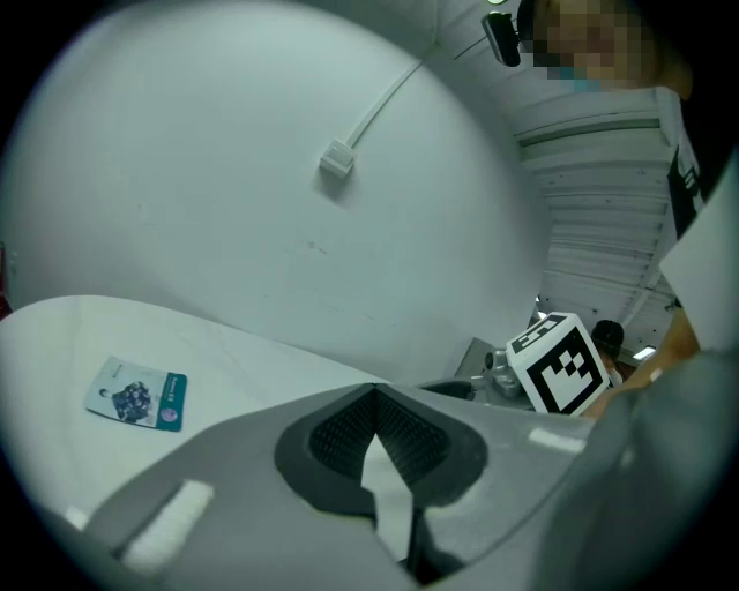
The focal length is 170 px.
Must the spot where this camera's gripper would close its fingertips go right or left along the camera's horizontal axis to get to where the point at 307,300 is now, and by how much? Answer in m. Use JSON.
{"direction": "left", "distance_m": 0.198}

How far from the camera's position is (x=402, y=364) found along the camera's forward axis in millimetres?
723

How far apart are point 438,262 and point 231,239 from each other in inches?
28.28

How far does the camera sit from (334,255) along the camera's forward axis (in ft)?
1.683

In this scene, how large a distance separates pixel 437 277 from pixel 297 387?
629 mm

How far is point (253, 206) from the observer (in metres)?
0.389

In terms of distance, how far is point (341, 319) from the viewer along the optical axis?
0.565 meters

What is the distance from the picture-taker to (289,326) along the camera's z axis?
1.641ft

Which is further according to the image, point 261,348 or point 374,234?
point 374,234

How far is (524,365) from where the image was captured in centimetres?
8.8

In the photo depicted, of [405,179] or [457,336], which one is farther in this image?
[457,336]

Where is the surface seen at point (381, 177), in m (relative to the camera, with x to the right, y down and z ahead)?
(0.036, -0.400, 0.512)

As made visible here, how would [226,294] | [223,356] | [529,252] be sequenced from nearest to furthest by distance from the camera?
[223,356]
[226,294]
[529,252]

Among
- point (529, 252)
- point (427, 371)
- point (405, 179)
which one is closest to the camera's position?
point (405, 179)

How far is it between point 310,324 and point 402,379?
49.3 centimetres

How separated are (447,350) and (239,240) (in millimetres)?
968

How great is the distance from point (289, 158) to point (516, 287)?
4.929ft

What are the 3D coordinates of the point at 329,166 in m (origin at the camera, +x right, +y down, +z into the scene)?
(-0.116, -0.370, 0.420)

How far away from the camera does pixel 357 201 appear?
0.502 meters

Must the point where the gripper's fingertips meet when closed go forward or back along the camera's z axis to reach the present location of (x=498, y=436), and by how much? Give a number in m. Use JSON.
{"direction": "back", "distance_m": 0.068}

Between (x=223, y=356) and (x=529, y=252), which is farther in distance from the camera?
(x=529, y=252)

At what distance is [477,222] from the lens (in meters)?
0.742

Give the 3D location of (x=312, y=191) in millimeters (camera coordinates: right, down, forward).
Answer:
(-168, -306, 443)

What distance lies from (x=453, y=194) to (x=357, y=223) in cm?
46.7

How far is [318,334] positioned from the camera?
0.543 metres

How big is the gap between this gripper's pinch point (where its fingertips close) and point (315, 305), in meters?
0.449

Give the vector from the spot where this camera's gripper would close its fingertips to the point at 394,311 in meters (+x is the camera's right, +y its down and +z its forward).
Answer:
(0.080, -0.001, 0.536)
